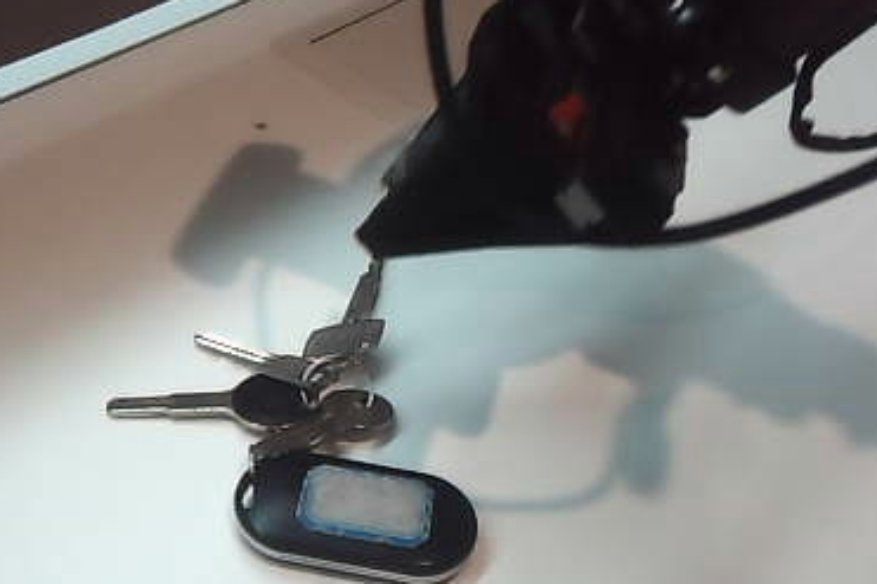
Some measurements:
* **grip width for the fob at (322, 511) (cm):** 3
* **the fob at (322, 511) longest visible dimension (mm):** 69
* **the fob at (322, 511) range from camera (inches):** 12
